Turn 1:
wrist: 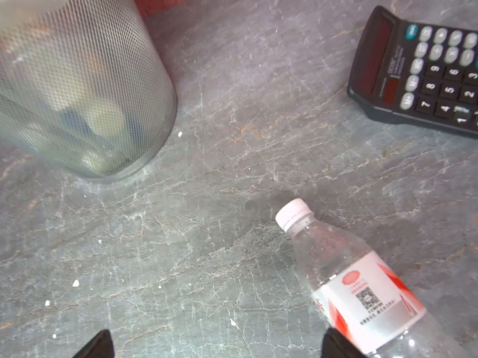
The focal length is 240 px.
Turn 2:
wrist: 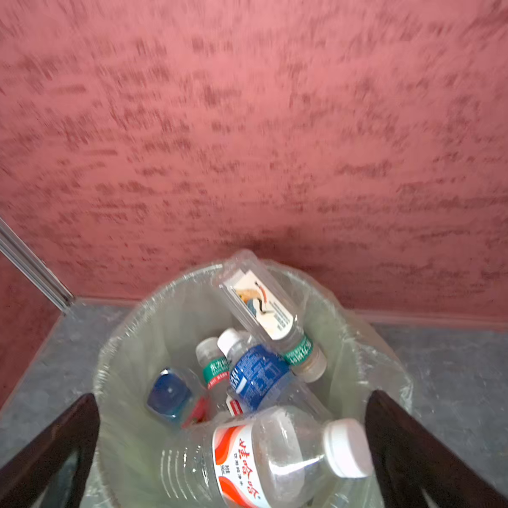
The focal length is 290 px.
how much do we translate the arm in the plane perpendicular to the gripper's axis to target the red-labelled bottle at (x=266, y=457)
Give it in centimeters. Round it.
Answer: 3 cm right and 15 cm down, then it's aligned.
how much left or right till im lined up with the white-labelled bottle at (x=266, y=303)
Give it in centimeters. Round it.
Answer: Something like 4 cm right.
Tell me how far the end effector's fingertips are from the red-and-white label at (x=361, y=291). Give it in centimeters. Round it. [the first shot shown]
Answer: 14 cm away.
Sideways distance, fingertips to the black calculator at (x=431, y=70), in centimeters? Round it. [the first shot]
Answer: My estimate is 23 cm right.
